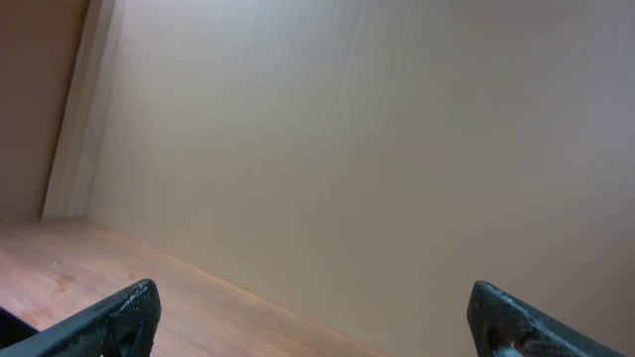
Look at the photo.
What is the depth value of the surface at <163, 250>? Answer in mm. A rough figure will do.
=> It's 850 millimeters away.
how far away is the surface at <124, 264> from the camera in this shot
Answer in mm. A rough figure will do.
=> Somewhere near 726 millimeters.
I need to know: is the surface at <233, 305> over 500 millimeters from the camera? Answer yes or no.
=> yes
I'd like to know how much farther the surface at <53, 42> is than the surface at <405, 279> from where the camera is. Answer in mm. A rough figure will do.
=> About 206 millimeters.
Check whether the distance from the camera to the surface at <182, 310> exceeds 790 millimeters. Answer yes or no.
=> no
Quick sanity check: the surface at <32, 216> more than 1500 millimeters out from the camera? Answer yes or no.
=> no
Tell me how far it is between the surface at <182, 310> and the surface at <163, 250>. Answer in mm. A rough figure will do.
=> 296 millimeters
